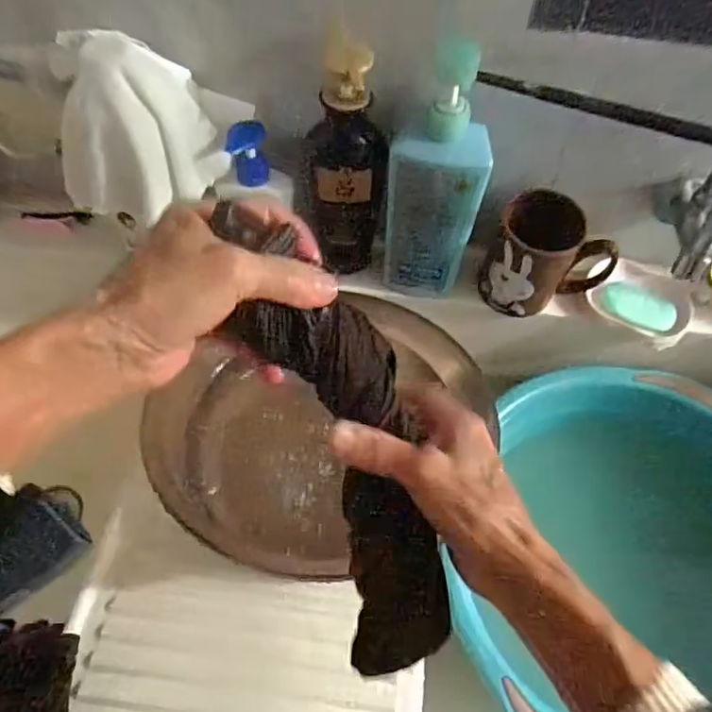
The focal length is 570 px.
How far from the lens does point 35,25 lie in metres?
0.571

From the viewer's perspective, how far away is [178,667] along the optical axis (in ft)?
1.548

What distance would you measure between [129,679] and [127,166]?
417 millimetres

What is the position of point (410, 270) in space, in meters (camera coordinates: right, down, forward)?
(0.055, -0.087, 0.585)

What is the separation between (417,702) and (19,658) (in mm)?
307

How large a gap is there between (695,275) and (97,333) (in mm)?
369

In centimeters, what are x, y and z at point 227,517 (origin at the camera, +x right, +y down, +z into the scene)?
(-11.6, 14.5, 51.5)

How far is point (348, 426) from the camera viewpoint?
29.6 cm

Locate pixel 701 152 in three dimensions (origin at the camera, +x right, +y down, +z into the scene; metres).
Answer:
(0.332, -0.196, 0.551)

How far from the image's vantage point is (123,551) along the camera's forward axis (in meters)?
0.518

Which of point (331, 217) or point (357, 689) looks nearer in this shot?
point (357, 689)

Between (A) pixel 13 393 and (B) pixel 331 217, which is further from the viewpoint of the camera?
(B) pixel 331 217

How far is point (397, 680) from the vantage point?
18.35 inches

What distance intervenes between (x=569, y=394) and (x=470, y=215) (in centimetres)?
24.7

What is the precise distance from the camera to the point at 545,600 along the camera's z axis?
0.255 m

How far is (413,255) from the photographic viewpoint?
0.578m

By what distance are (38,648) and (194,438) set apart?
199 mm

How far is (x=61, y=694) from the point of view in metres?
0.422

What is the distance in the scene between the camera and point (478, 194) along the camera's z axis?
0.504m

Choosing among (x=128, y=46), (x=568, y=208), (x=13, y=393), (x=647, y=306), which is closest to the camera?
(x=13, y=393)

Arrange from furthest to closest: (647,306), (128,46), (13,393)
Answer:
(647,306) > (128,46) > (13,393)

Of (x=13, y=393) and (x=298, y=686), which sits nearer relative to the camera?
(x=13, y=393)

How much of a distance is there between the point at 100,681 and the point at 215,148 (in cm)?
45.3
